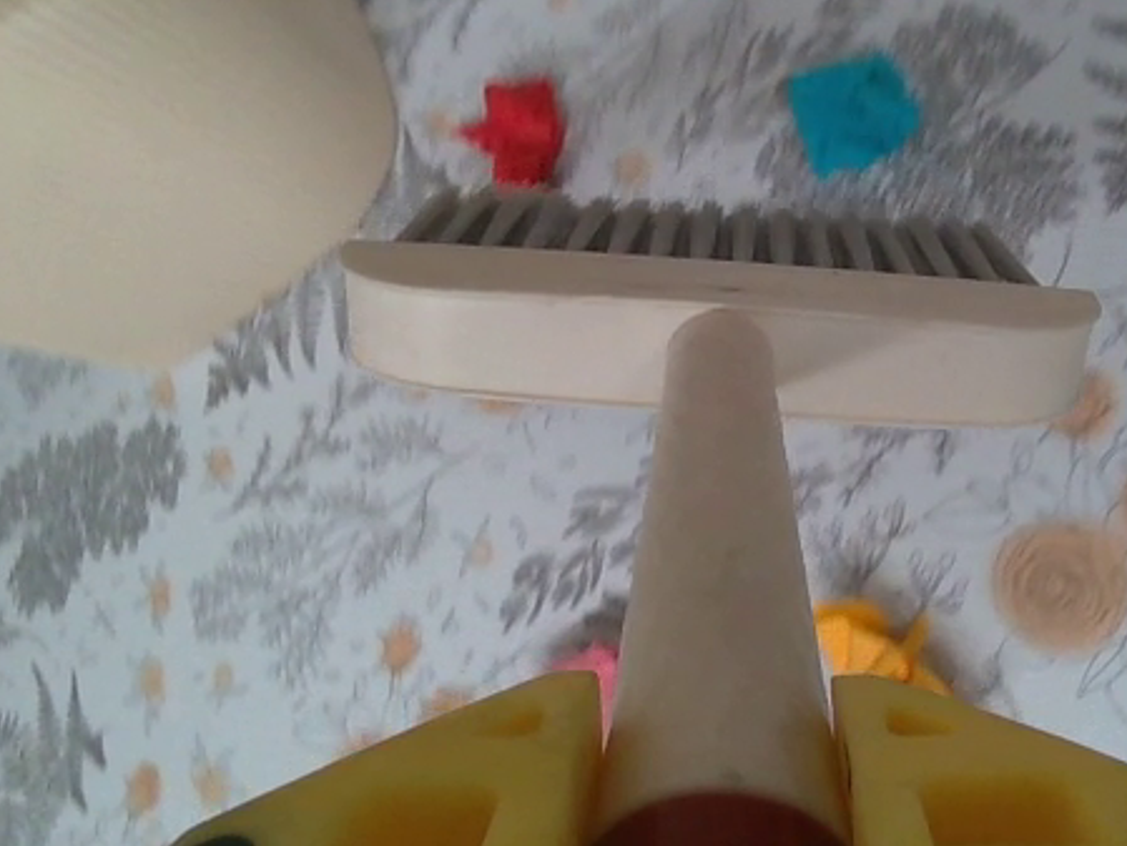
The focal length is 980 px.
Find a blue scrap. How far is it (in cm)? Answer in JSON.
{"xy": [857, 111], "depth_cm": 34.2}
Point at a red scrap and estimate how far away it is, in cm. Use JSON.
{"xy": [523, 129], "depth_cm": 39.8}
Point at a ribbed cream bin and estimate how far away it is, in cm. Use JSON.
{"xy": [144, 121], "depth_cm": 33.9}
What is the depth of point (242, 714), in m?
0.40
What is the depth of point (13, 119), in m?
0.31
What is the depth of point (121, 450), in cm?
46.5
